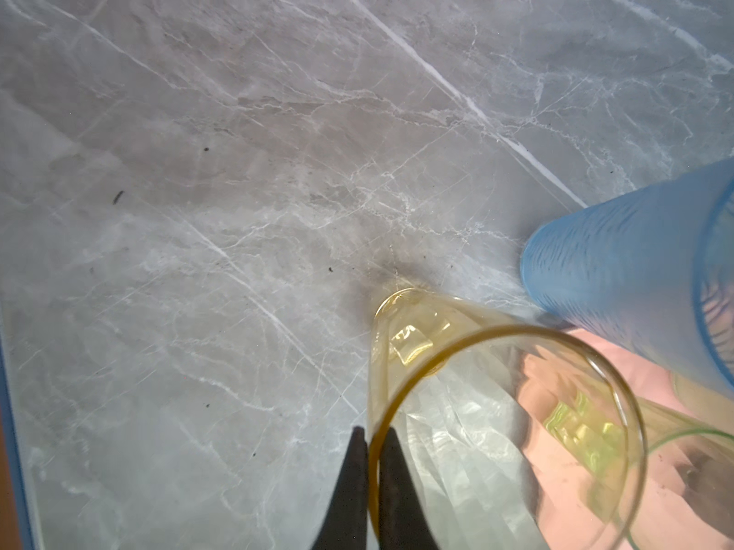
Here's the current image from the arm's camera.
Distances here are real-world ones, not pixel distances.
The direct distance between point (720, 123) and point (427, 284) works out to 23.3 cm.
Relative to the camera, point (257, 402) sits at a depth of 24.3 cm.
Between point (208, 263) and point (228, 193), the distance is 5.2 cm.
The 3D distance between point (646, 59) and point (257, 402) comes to 37.0 cm.
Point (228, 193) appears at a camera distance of 23.6 cm.
